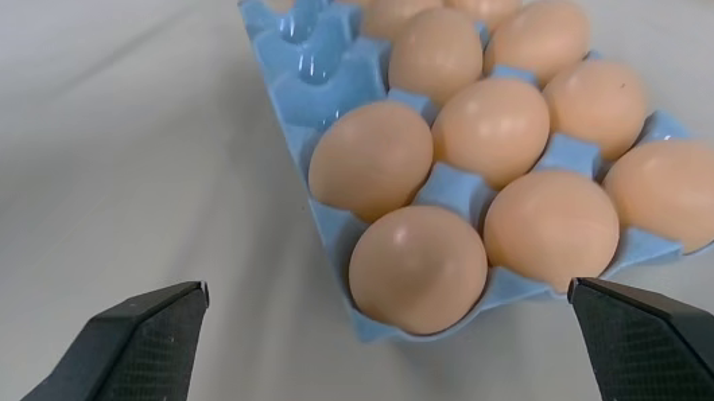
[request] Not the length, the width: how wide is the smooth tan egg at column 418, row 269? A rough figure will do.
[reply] About 0.03 m.
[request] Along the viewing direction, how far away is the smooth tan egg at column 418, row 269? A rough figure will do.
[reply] About 0.11 m.
